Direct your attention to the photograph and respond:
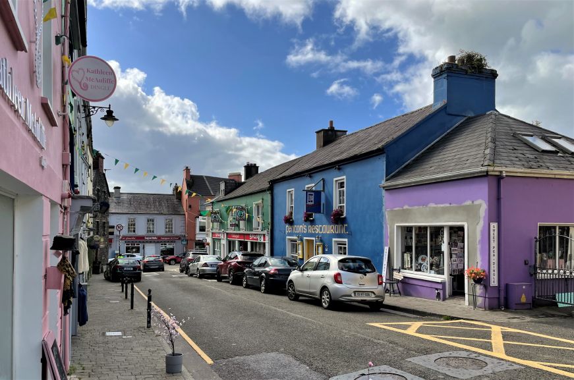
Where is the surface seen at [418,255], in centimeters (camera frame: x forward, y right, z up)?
(1612, 456, -229)

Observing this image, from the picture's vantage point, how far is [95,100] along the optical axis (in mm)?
7086

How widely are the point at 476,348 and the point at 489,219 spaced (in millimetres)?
5746

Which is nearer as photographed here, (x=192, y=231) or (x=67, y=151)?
(x=67, y=151)

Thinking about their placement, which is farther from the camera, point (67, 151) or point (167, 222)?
point (167, 222)

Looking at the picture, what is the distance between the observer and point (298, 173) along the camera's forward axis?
82.7 ft

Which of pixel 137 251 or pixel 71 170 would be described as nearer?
pixel 71 170

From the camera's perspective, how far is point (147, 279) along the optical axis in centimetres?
2819

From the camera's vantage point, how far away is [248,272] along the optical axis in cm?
2109

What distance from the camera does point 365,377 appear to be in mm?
6664

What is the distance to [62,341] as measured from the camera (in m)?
6.93

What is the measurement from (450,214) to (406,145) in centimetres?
457

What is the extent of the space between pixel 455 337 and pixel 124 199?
57.8 m

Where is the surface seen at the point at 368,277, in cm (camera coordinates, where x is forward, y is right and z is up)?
(1361, 238, -257)

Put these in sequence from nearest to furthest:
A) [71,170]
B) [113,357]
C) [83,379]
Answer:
[83,379] → [113,357] → [71,170]

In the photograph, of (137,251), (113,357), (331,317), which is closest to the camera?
(113,357)

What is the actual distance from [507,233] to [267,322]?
7219 millimetres

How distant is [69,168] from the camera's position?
8.11m

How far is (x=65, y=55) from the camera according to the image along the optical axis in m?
7.28

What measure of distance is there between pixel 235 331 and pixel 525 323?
683 centimetres

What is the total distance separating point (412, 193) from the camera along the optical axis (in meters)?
16.2

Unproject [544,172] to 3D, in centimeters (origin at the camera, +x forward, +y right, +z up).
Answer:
(1342, 744, 51)

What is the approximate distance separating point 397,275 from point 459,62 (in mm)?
9177
